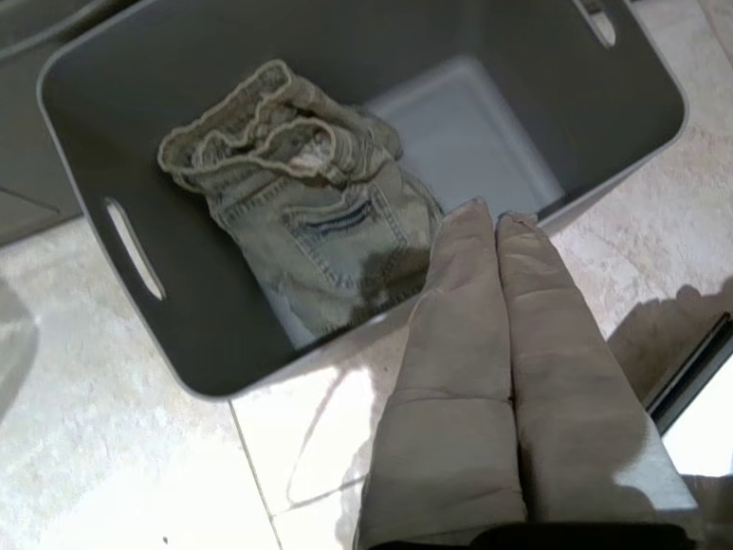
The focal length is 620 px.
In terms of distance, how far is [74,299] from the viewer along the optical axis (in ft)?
2.28

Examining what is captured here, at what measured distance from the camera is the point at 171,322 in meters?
0.40

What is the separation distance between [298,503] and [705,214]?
523 millimetres

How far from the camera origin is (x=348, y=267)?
1.991 ft

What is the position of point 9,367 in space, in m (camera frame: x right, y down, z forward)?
(-0.368, 0.096, 0.691)

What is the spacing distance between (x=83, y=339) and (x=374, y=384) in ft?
1.02

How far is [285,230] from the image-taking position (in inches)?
23.38

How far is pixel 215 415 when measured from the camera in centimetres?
66.0

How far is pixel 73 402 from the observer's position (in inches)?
26.64

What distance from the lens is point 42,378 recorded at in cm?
68.5

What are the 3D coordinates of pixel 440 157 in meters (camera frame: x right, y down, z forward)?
(0.083, -0.128, 0.670)

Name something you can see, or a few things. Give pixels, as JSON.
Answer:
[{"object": "denim", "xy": [302, 183]}, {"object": "basket", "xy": [360, 21]}]

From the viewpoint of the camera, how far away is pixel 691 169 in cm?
63.3

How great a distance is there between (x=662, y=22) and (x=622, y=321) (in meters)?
0.35

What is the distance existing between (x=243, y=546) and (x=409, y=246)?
340mm
